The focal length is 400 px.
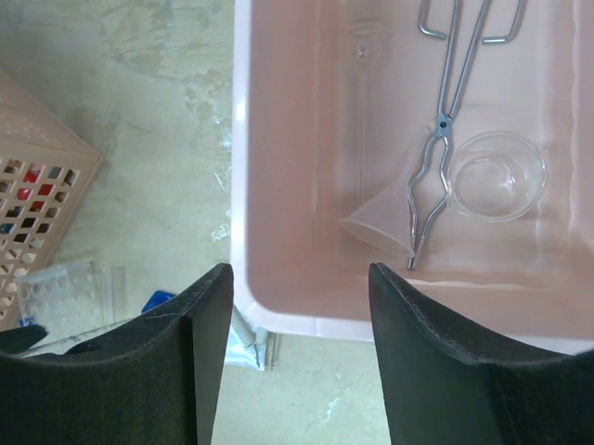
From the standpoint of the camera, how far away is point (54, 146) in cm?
39.3

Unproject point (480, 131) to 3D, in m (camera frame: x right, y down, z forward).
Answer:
(0.145, -0.072, 0.316)

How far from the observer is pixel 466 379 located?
0.192ft

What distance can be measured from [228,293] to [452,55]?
0.288 meters

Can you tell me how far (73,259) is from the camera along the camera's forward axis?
1.507ft

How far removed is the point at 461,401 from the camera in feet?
0.199

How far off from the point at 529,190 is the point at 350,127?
5.96 inches

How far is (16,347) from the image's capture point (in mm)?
281

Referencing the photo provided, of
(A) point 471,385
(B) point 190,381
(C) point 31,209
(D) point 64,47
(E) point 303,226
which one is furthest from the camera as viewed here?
(D) point 64,47

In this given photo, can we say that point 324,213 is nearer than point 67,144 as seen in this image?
Yes

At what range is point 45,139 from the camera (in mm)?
394

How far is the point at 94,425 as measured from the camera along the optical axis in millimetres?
56

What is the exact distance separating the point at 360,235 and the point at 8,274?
0.381 metres

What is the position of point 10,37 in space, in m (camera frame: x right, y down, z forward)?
(-0.350, -0.226, 0.497)

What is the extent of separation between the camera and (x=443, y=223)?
0.325 metres

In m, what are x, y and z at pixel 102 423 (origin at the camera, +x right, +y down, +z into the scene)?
(-0.028, 0.029, 0.057)

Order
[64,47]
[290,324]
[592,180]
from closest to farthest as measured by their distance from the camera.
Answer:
1. [290,324]
2. [592,180]
3. [64,47]

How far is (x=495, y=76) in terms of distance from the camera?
0.313 m

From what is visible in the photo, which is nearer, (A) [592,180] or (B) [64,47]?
(A) [592,180]

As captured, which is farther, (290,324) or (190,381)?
(290,324)

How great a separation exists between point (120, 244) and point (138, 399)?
16.06 inches

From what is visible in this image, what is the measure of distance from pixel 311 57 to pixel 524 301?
0.745 feet

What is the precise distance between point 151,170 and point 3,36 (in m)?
0.284
